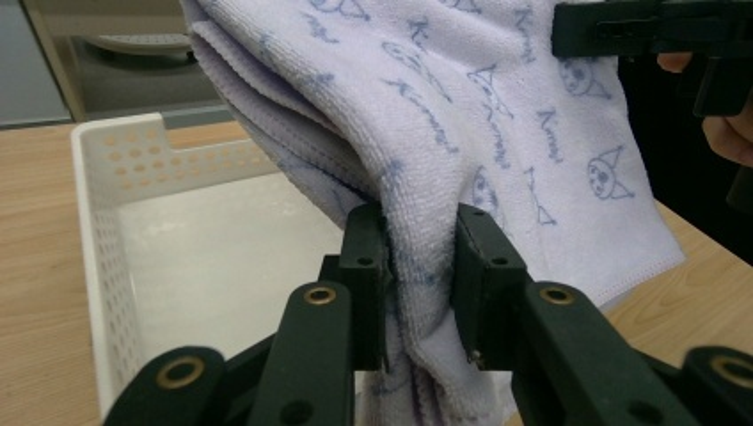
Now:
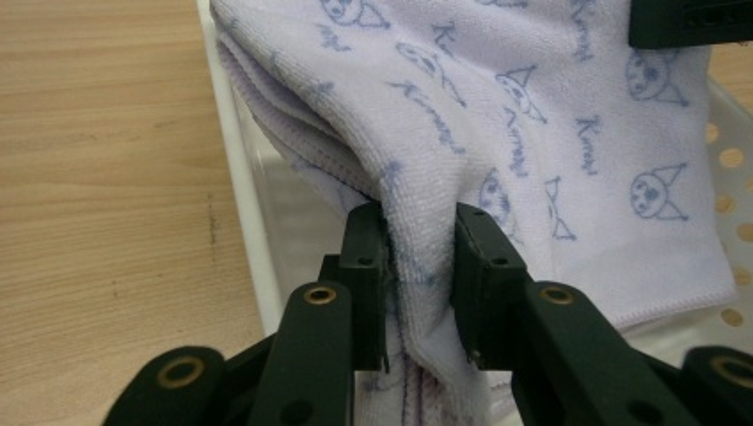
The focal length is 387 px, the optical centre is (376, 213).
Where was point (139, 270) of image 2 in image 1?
[29, 374]
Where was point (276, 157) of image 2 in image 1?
[144, 278]
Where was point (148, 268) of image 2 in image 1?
[37, 371]
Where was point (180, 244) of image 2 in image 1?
[65, 349]
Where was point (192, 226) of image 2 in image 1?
[76, 335]
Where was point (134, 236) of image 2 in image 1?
[27, 350]
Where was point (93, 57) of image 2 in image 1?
[1, 222]
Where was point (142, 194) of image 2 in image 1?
[37, 318]
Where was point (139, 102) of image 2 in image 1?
[38, 251]
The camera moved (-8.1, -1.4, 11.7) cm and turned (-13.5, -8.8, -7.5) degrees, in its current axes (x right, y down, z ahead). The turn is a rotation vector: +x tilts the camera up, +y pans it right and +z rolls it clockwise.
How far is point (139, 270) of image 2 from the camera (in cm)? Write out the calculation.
Match in image 1: (29, 374)
Lens distortion: small
With the camera's turn undone = (29, 374) rotated by (13.5, 8.8, 7.5) degrees = (128, 229)
Shift in y = 229 - 270 = -41 px
Pixels from centre = 229 - 213 = 16 px
Depth = (focal length × move down - pixels from centre × move ahead) / shift = (387 × (-1.4) - 16 × 11.7) / (-41) = (-541.8 - 187.2) / (-41) = -729 / (-41) = 17.8 cm
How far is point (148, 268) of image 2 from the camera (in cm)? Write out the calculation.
Match in image 1: (37, 371)
Lens distortion: small
With the camera's turn undone = (37, 371) rotated by (13.5, 8.8, 7.5) degrees = (134, 227)
Shift in y = 227 - 268 = -41 px
Pixels from centre = 227 - 213 = 14 px
Depth = (focal length × move down - pixels from centre × move ahead) / shift = (387 × (-1.4) - 14 × 11.7) / (-41) = (-541.8 - 163.8) / (-41) = -705.6 / (-41) = 17.2 cm
